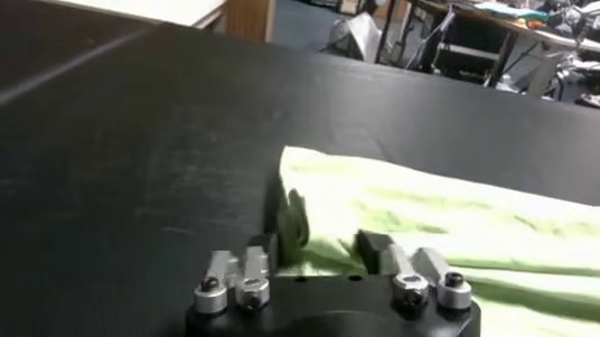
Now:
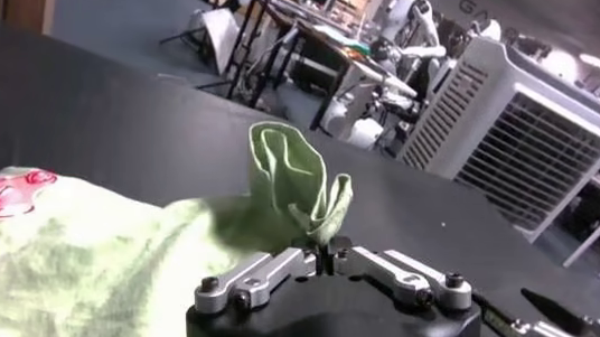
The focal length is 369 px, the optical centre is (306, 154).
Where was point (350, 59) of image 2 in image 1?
[530, 30]
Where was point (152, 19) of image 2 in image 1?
[299, 38]
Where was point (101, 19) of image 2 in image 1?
hidden
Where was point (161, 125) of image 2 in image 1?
[440, 108]
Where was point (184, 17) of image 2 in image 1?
[324, 30]
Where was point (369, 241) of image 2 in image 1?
out of view
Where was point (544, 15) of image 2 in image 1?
out of view
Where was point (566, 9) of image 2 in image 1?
out of view
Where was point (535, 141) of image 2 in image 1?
out of view
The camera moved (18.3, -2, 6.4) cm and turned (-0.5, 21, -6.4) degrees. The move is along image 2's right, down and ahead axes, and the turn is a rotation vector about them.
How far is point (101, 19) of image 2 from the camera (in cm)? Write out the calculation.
Same point in image 1: hidden, so can't triangulate
Depth by eye: about 304.3 cm
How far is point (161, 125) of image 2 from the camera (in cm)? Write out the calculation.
Same point in image 1: (440, 108)
Lens distortion: small
With the camera's turn undone = (440, 108) rotated by (0.5, -21, 6.4) degrees = (304, 115)
Parallax in x = 304 - 161 = 143 px
Pixels from centre = 304 - 306 = -2 px
Depth = (focal length * move right - pixels from centre * move ahead) / parallax = (369 * 18.3 - (-2) * 6.4) / 143 = (6752.7 - (-12.8)) / 143 = 6765.5 / 143 = 47.3 cm
